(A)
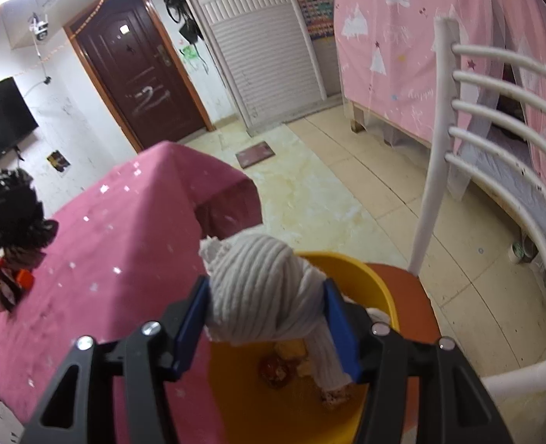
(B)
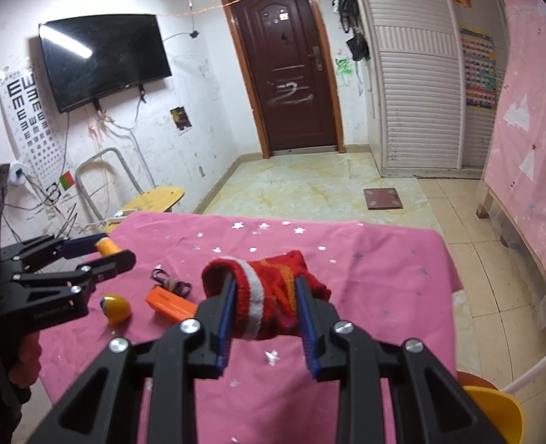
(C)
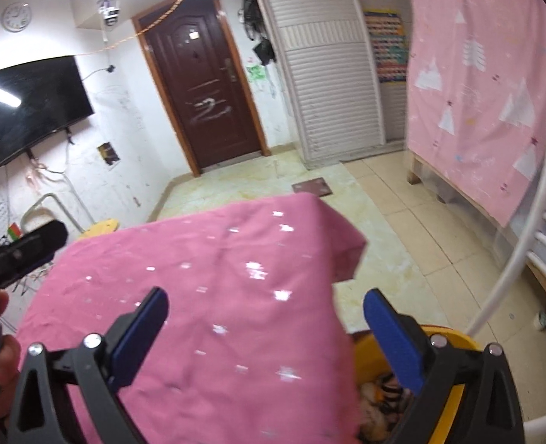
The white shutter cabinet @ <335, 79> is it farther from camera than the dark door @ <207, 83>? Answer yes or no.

no

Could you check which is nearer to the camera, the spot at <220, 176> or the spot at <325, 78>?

Comparing the spot at <220, 176> and the spot at <325, 78>, the smaller distance from the camera belongs to the spot at <325, 78>.

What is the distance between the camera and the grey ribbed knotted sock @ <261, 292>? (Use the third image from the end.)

Looking through the camera, the grey ribbed knotted sock @ <261, 292> is about 9.6 cm away.

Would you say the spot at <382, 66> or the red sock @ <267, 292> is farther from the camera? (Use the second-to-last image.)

Comparing the spot at <382, 66> with the red sock @ <267, 292>, the object at greater depth is the spot at <382, 66>.

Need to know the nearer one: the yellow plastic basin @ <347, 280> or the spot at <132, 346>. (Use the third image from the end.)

Of the yellow plastic basin @ <347, 280> and the spot at <132, 346>, the one in front from the camera's view is the spot at <132, 346>.

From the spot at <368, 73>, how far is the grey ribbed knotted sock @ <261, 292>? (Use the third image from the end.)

A string stretched from the spot at <368, 73> to the grey ribbed knotted sock @ <261, 292> would measure 135.5 cm.

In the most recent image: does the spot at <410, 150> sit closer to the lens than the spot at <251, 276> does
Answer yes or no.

no

